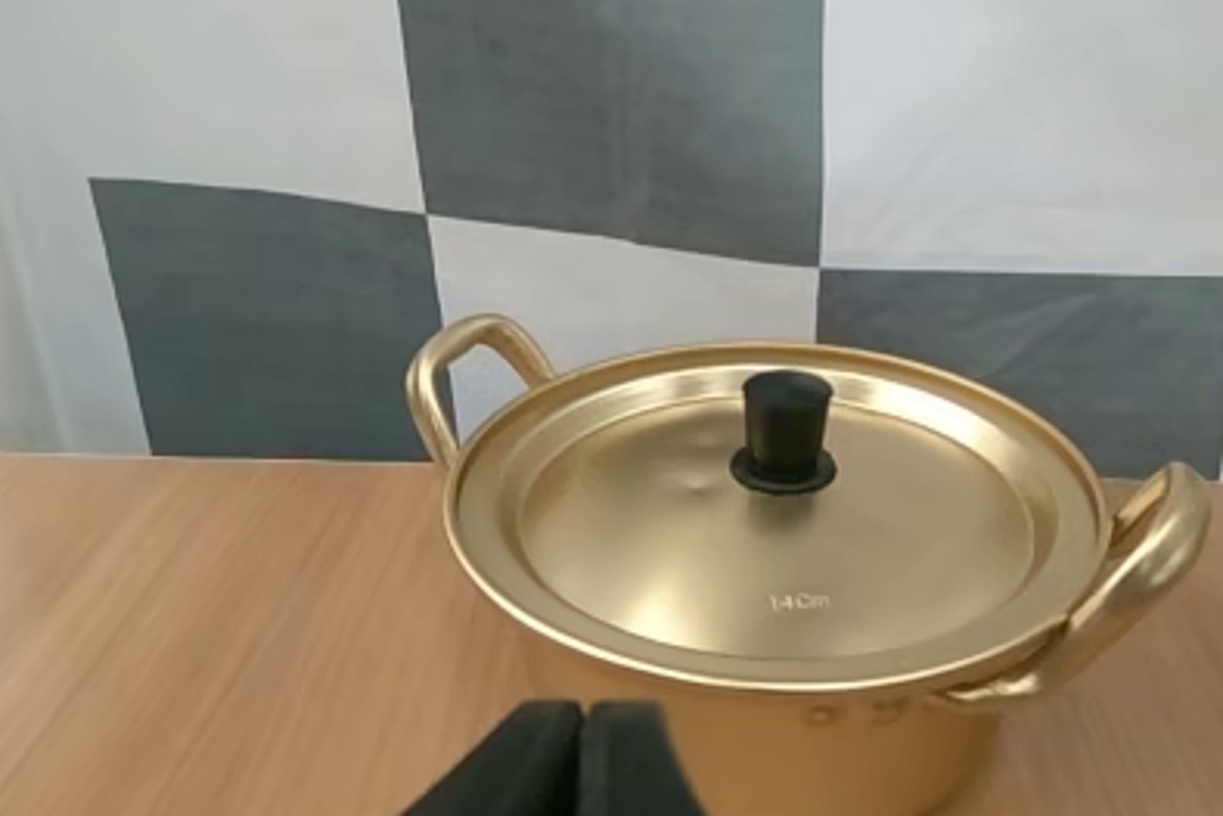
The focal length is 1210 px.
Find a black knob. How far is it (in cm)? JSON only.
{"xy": [783, 460], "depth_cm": 31.9}
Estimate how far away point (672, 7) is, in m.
0.429
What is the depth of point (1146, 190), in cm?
44.4
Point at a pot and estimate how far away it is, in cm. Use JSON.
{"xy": [833, 553], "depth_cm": 29.6}
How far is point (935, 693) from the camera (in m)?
0.269
